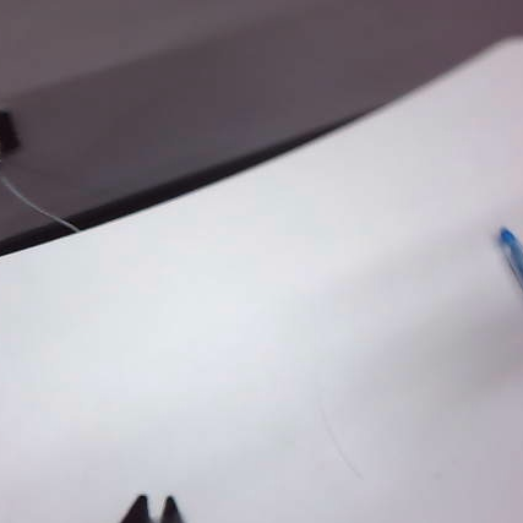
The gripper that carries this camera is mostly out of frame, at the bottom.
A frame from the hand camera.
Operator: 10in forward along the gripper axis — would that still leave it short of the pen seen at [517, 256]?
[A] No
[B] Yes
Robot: B
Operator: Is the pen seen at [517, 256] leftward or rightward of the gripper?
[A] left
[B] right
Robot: B
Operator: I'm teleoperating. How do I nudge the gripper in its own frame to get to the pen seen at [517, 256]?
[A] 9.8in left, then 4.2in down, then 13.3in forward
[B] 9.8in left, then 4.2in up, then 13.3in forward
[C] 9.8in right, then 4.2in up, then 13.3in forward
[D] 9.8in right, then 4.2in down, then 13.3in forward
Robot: D
